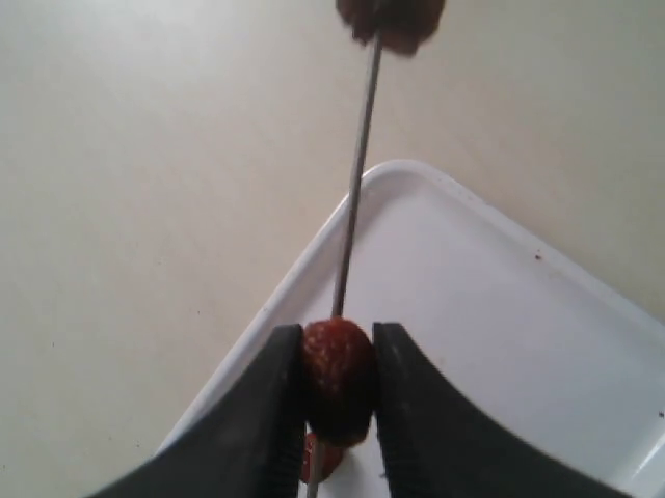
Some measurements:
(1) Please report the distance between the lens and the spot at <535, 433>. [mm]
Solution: Maybe 238 mm.
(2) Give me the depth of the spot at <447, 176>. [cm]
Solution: Close to 26.4 cm.
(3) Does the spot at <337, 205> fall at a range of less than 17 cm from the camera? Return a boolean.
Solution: false
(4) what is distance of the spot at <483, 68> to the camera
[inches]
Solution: Looks like 10.5 in.
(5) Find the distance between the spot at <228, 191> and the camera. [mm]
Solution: I'd say 303 mm.
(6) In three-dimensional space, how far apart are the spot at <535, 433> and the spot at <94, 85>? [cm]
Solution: Around 33.3 cm.
